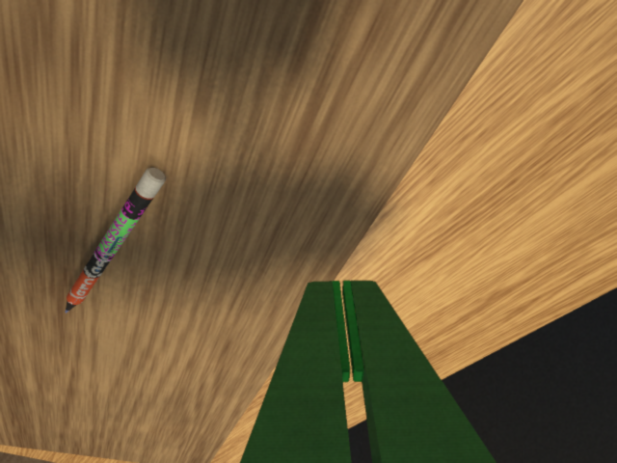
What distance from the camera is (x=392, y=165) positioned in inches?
6.37

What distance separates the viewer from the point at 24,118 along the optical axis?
146 mm

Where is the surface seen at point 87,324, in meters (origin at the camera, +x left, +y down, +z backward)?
(0.154, 0.065, -0.235)

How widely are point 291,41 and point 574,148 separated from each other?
0.453 ft

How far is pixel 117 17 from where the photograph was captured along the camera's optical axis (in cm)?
12.4

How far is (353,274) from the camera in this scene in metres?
0.21

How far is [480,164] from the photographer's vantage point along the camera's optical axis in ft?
0.53

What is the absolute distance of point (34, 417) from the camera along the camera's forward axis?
0.32m

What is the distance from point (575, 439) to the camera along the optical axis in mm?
382

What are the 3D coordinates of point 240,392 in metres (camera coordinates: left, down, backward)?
(0.059, 0.140, -0.295)

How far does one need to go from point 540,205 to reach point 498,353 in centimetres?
40.5

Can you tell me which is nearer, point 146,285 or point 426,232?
point 426,232

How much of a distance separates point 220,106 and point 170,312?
147 mm

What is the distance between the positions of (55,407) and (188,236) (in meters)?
0.26

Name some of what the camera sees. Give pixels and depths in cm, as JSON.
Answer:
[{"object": "pen", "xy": [116, 234], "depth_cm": 17.4}]

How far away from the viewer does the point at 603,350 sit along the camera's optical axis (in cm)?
40.0

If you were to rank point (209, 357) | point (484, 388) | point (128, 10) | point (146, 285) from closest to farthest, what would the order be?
1. point (128, 10)
2. point (146, 285)
3. point (209, 357)
4. point (484, 388)

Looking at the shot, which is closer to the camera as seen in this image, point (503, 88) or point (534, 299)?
point (503, 88)
